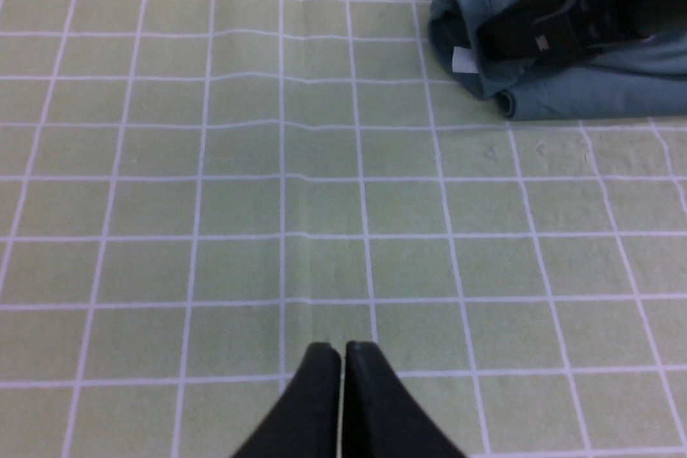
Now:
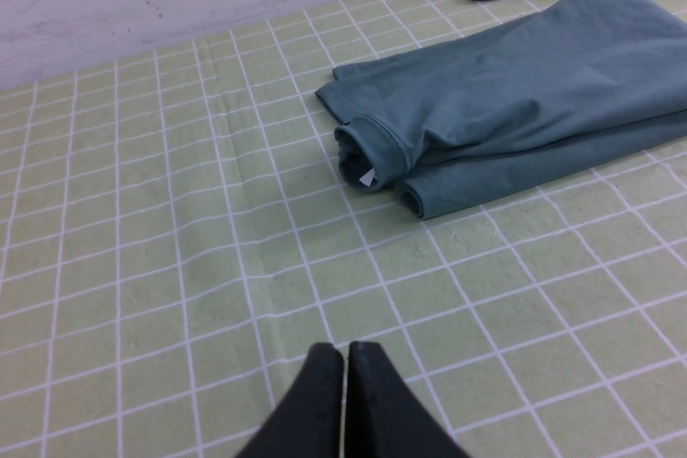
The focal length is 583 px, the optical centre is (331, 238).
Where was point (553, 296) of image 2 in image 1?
[630, 252]
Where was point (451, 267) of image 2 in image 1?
[524, 183]
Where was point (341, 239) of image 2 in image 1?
[405, 109]
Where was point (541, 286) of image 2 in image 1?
[621, 237]
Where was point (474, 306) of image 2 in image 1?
[539, 237]
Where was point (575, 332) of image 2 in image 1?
[642, 301]
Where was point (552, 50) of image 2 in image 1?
out of view
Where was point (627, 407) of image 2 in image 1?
[675, 402]
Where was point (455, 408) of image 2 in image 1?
[485, 346]
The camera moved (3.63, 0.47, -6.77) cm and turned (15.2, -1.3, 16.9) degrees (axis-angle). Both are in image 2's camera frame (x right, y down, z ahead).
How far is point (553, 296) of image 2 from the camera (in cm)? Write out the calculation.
Same point in image 1: (630, 252)
Lens distortion: small
Without the rotation = (630, 252) rotated by (-15.2, 1.3, -16.9) degrees = (667, 315)
Disparity in x = 667 - 553 = 114 px
Pixels from centre = 667 - 331 = 336 px
Depth = (focal length × move right - pixels from centre × move ahead) / disparity = (583 × 3.63 - 336 × (-6.77)) / 114 = (2116.29 - (-2274.72)) / 114 = 4391.01 / 114 = 38.5 cm
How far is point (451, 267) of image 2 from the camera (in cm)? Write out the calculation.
Same point in image 1: (524, 183)
Lens distortion: small
Without the rotation = (524, 183) rotated by (-15.2, 1.3, -16.9) degrees = (536, 280)
Disparity in x = 536 - 451 = 85 px
Pixels from centre = 536 - 331 = 205 px
Depth = (focal length × move right - pixels from centre × move ahead) / disparity = (583 × 3.63 - 205 × (-6.77)) / 85 = (2116.29 - (-1387.85)) / 85 = 3504.14 / 85 = 41.2 cm
